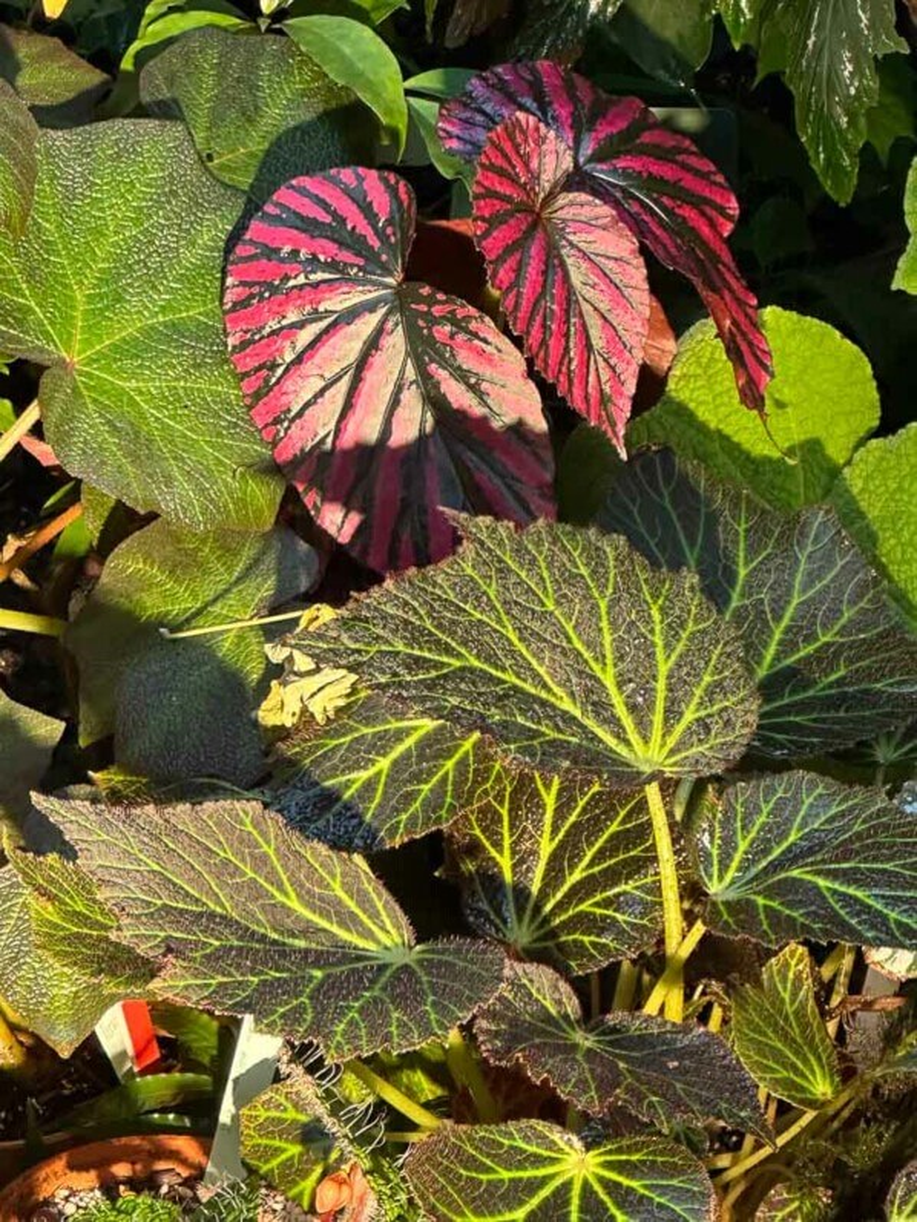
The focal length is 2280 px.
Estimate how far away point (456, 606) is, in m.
0.685
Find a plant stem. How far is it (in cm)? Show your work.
Position in the image: (669, 897)
Endpoints: (654, 781), (678, 1020)
Size in pixels = √((678 - 654)² + (1020 - 781)²) = 240 px
Physical size ≈ 7.5 cm
Depth = focal length · physical size / size in pixels = 2280 · 7.5 / 240 = 71.2 cm
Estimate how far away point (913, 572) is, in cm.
84.0
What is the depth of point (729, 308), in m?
0.780
